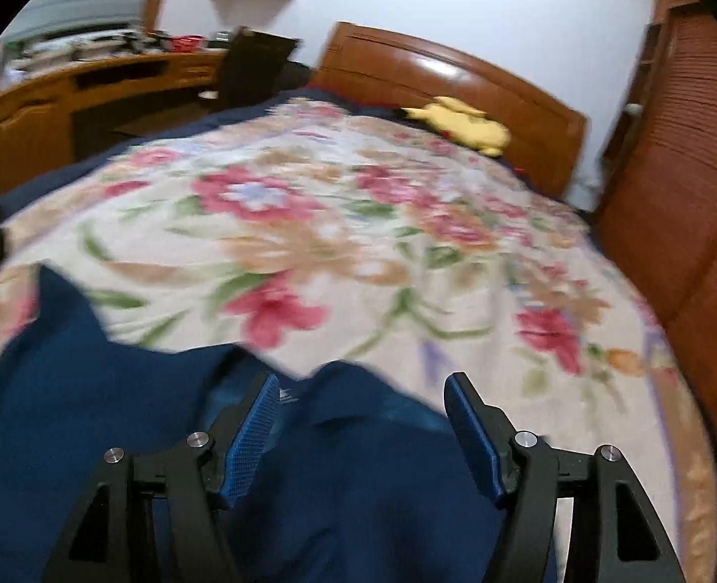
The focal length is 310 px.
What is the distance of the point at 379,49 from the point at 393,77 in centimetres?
19.5

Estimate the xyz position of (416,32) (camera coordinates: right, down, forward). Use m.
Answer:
(0.298, -1.373, 1.266)

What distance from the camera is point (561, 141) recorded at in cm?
127.3

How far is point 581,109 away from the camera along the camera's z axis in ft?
3.837

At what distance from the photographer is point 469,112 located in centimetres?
136.2

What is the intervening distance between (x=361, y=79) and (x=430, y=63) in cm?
37.9

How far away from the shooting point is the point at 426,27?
1.241m

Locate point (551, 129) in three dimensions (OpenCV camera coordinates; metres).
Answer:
(0.982, -0.831, 1.269)

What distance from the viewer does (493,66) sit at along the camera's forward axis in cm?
123.3

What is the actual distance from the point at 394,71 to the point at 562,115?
913 mm

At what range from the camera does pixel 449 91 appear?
53.28 inches

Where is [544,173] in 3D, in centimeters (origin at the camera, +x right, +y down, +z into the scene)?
(94.5, -60.4, 135.9)

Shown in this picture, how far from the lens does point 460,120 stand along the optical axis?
4.470ft

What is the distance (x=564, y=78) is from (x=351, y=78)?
1.153 metres

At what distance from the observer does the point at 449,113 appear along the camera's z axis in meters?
1.377

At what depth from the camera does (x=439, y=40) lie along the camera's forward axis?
125.6cm
